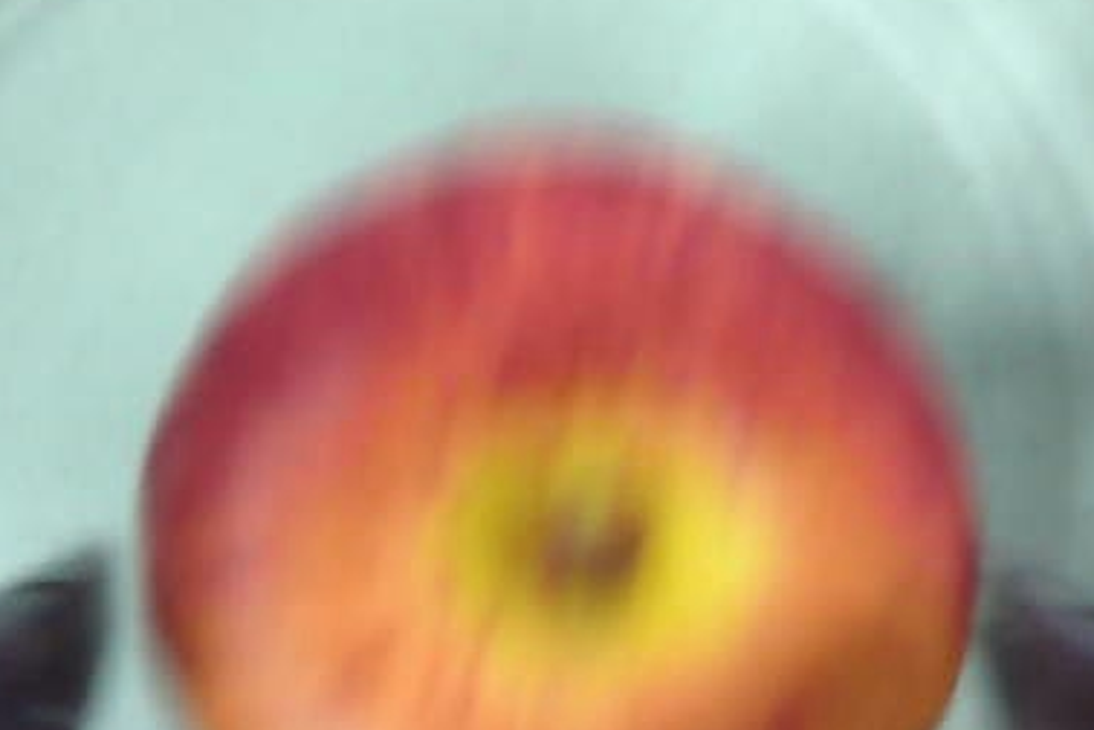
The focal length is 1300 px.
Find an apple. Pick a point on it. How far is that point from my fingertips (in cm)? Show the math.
Where the fingertips would meet: pixel (548, 575), depth ≈ 13.4 cm
Apple: pixel (562, 557), depth ≈ 9.5 cm
Forward = object depth − fingertip depth = 9.5 − 13.4 = -3.9 cm
Right of the fingertips ≈ 0.1 cm
Down from the fingertips ≈ -0.9 cm
Distance = √(forward² + right² + down²) = √((-3.9)² + 0.1² + (-0.9)²) = 4.0 cm
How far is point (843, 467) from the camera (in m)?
0.097
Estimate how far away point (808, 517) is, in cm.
9.6
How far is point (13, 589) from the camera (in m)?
0.116
